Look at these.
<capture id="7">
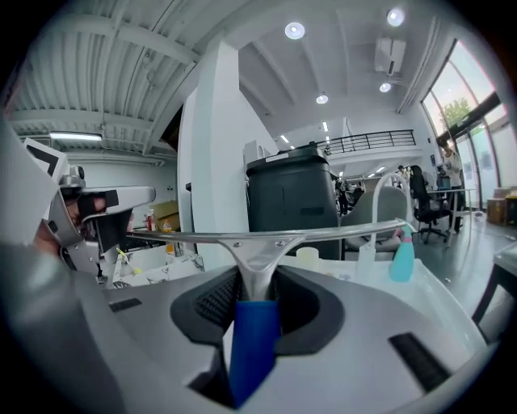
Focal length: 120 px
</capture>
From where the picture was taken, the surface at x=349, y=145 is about 14 feet away.
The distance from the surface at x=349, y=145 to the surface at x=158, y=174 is 24 feet.
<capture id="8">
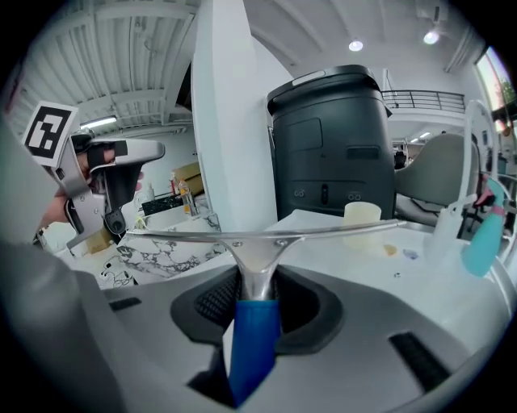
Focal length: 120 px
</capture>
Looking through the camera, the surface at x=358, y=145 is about 1 foot away.
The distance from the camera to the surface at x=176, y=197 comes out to 4 feet.
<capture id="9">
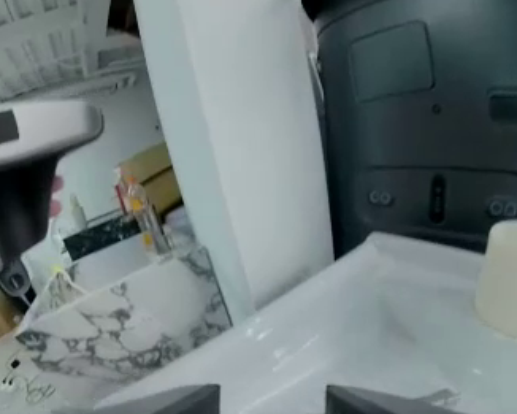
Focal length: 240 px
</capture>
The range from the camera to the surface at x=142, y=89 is 11 feet.
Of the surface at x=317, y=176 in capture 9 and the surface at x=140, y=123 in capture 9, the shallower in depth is the surface at x=317, y=176 in capture 9.
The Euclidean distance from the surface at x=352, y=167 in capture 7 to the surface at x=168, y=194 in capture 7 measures 24 feet.
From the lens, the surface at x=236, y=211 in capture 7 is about 2 feet away.
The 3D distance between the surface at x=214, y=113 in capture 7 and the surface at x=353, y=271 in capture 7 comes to 3 feet.
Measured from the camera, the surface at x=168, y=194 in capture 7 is 11 feet away.
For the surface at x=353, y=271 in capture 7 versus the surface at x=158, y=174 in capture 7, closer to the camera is the surface at x=353, y=271 in capture 7.
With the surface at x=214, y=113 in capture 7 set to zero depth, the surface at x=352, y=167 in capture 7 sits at 13 feet.
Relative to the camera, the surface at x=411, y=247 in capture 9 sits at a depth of 1 foot.
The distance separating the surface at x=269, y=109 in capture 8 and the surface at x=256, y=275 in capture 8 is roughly 2 feet.
